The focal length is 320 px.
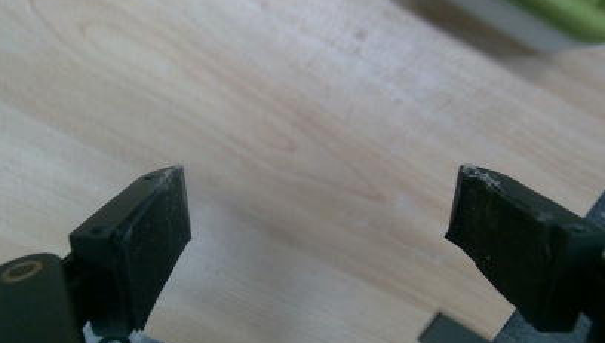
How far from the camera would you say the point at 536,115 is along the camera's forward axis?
6.04 inches

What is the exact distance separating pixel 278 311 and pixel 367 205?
72 mm

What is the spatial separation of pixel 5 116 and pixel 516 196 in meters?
0.200

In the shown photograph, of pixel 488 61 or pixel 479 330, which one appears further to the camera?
pixel 479 330

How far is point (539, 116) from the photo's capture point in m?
0.154

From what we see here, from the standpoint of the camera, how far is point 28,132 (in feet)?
0.481

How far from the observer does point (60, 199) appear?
0.504ft

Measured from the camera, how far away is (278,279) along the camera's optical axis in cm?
16.5

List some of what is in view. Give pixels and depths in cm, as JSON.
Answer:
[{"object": "green dish", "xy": [559, 17], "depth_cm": 11.1}]

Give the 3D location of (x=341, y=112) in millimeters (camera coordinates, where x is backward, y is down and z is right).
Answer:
(-150, -27, 18)

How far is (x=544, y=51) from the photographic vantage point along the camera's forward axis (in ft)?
0.481

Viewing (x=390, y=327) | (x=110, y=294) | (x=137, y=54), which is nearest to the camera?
(x=110, y=294)

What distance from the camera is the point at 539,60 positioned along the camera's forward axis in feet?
0.484

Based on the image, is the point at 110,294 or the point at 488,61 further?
the point at 488,61

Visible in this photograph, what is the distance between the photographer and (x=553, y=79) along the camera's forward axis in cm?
15.0

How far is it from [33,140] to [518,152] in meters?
0.230

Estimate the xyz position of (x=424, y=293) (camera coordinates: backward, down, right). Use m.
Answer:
(-0.169, 0.064, 0.064)
